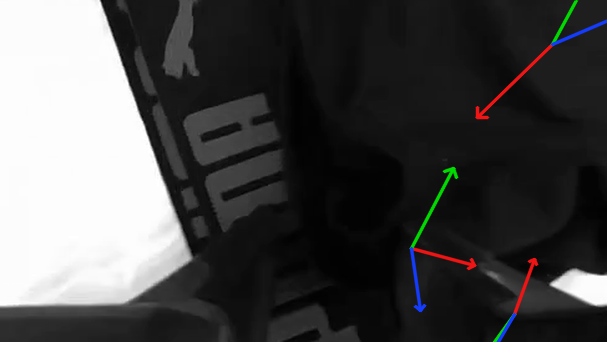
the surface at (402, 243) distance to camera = 4 inches
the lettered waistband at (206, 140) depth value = 5 inches
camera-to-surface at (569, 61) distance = 7 inches
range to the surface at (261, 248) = 3 inches
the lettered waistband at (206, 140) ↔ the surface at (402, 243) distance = 3 inches
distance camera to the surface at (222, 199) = 5 inches
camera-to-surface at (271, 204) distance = 5 inches
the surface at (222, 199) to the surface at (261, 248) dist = 2 inches
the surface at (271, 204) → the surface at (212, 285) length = 3 inches
